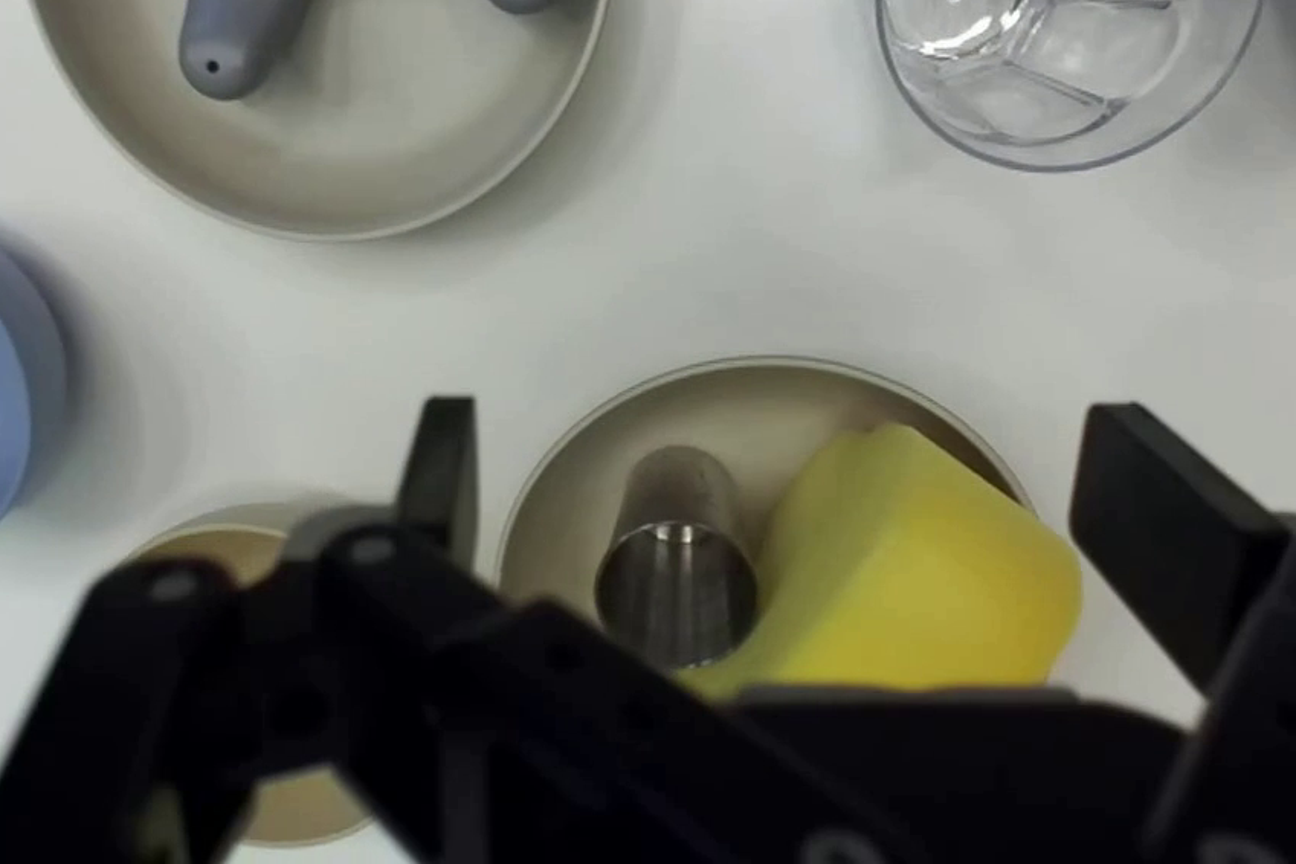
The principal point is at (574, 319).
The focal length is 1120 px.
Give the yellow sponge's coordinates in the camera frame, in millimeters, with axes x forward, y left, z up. [352, -108, -82]
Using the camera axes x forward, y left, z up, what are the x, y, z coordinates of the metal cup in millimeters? [415, -37, -98]
